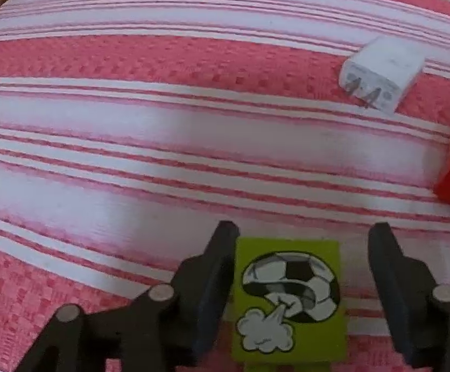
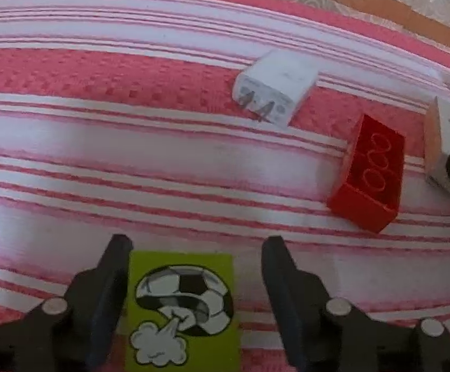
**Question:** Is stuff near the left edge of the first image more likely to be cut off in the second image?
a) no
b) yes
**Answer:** b

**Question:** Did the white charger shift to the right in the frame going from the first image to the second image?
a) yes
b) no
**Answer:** b

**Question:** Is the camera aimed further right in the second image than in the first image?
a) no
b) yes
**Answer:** b

